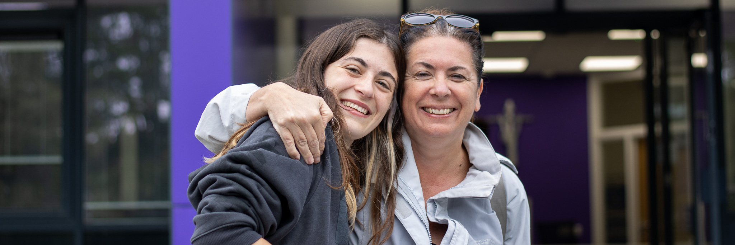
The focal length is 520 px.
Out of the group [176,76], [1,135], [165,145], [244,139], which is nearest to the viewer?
[244,139]

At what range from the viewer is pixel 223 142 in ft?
4.33

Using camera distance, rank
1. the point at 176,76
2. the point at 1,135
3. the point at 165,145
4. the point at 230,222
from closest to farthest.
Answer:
the point at 230,222 < the point at 176,76 < the point at 165,145 < the point at 1,135

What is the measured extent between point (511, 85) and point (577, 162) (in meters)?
1.83

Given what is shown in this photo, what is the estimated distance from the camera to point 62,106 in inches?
160

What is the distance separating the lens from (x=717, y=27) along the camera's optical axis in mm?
3643

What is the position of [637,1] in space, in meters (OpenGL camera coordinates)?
(1.94, 0.87, -3.73)

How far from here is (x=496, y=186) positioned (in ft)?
5.32

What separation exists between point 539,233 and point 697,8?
528 cm

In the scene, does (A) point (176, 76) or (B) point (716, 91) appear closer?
(A) point (176, 76)

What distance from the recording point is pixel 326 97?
131 cm

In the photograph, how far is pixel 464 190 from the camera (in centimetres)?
152

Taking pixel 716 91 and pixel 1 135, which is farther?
pixel 1 135

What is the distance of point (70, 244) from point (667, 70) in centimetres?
467

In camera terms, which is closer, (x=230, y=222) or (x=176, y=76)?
(x=230, y=222)

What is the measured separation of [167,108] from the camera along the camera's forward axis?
3.70m

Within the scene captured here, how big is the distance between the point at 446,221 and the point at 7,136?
14.1 feet

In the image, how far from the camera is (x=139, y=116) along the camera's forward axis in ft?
12.2

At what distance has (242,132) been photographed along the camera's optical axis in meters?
1.15

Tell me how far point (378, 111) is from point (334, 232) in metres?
0.38

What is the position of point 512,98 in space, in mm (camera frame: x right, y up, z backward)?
(2638, 443, -9438)

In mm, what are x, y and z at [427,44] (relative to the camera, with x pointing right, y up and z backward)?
(182, 236, -1569)

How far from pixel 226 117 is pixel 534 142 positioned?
349 inches
